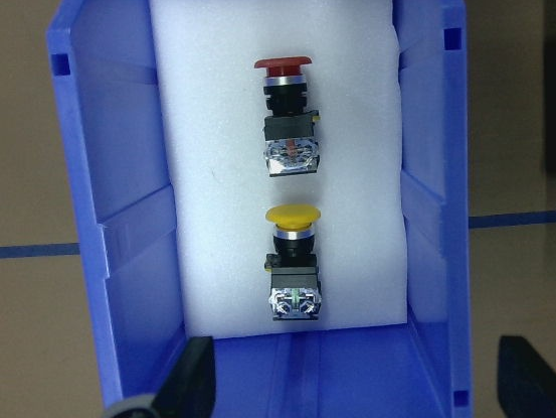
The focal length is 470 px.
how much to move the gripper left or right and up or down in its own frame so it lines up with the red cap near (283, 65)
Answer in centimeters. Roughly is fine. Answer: 4 centimeters to the left; 11 centimeters up.
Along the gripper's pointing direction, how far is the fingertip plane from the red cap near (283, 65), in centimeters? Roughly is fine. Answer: Around 15 centimeters.
